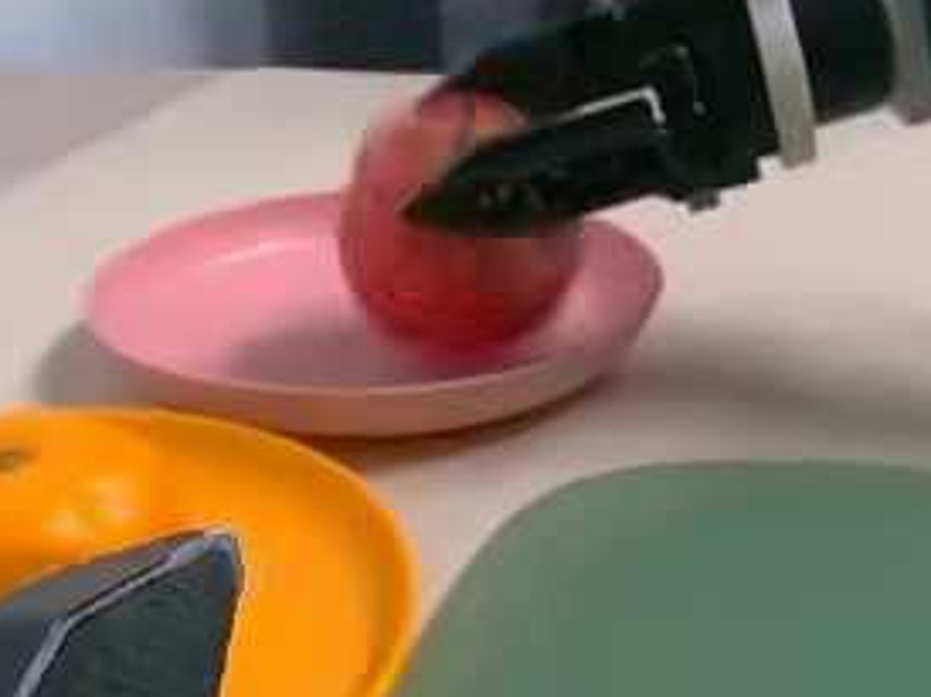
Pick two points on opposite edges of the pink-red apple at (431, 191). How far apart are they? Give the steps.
Real size ≈ 8.2 cm
Edges: (387, 104), (506, 341)
Size in pixels = √((506 - 387)² + (341 - 104)²) = 265 px
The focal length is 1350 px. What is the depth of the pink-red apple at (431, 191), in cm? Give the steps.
Depth = focal length · real size / size in pixels = 1350 · 8.2 / 265 = 41.8 cm
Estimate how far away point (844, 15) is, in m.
0.363
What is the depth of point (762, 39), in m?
0.360
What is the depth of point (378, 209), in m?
0.399
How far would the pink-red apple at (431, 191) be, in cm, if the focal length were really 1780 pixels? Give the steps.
Depth = focal length · real size / size in pixels = 1780 · 8.2 / 265 = 55.1 cm
